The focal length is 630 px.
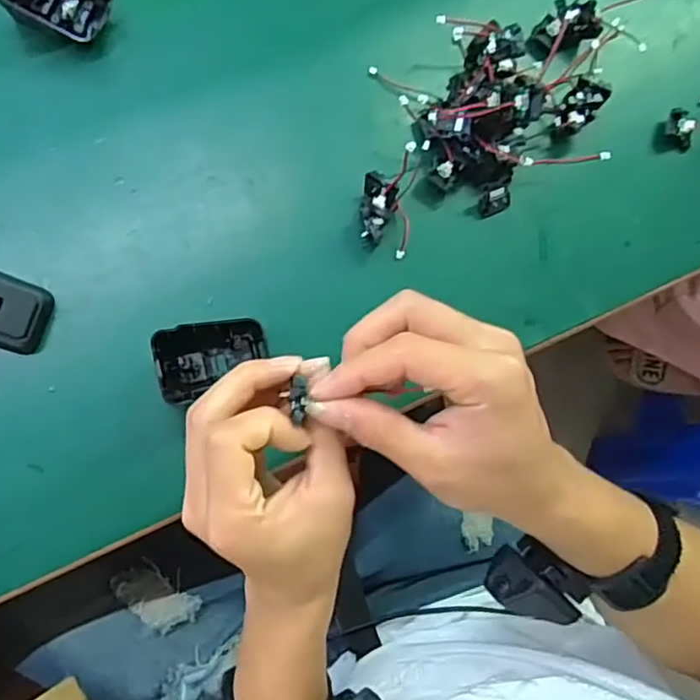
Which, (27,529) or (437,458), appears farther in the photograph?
(27,529)

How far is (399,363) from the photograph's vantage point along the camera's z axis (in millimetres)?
267

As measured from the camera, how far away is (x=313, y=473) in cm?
29.0

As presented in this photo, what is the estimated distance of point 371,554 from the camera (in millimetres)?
482

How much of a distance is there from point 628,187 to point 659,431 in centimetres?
76.5

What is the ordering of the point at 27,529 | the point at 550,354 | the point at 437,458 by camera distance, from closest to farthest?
the point at 437,458, the point at 27,529, the point at 550,354

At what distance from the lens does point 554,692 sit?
1.233 ft

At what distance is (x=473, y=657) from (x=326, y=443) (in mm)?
225

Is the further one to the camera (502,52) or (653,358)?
(653,358)

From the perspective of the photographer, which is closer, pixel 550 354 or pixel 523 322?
pixel 523 322

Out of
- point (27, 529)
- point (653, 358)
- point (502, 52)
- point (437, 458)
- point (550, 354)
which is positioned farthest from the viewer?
point (550, 354)

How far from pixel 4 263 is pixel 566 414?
1.02 meters

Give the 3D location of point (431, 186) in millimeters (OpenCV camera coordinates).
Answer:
(53, -106, 418)

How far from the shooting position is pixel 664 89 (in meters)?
0.45

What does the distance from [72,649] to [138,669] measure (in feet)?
0.17

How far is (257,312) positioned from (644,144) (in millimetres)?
289

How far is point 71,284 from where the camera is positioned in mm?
378

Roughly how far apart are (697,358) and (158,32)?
2.595 feet

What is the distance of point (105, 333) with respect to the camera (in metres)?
0.38

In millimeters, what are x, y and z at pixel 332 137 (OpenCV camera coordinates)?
(-12, -138, 413)

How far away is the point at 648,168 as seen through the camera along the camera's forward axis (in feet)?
1.47

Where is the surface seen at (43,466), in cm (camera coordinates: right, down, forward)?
(-18.5, 7.0, 36.6)

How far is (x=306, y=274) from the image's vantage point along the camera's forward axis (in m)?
0.40
